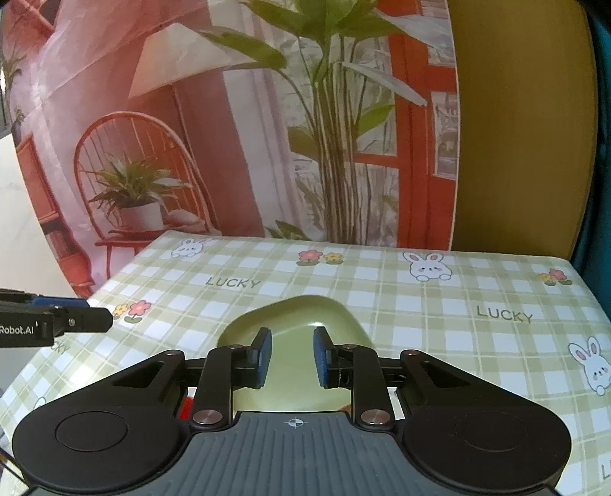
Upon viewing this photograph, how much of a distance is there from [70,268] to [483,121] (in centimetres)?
126.7

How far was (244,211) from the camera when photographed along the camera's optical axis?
2.016 feet

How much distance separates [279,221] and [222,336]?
0.36 meters

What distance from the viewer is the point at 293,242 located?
1.833 feet

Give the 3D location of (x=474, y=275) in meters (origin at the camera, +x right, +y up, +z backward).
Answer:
(0.295, -0.014, -0.395)

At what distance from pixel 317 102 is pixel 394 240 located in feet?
0.97

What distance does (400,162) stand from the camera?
0.44 meters

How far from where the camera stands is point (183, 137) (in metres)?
0.51

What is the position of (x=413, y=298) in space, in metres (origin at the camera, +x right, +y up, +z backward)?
(0.171, -0.045, -0.376)

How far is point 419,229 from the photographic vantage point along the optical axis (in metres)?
0.50

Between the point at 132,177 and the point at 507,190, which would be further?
the point at 132,177

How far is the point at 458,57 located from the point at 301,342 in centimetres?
49.7

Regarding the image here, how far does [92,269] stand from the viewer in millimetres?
818

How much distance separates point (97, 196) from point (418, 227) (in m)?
0.80

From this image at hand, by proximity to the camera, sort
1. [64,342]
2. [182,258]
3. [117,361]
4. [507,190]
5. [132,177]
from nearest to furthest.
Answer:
[117,361]
[64,342]
[507,190]
[182,258]
[132,177]

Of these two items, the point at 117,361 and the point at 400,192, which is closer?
the point at 117,361

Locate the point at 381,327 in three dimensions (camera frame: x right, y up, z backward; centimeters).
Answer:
(11.2, -7.6, -34.1)

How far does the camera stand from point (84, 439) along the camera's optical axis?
0.04m

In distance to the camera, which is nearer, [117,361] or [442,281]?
[117,361]

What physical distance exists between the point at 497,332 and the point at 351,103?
1.332ft

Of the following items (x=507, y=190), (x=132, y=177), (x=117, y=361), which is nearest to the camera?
(x=117, y=361)

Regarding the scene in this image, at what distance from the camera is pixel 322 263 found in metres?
0.48

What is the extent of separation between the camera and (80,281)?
85.6 centimetres
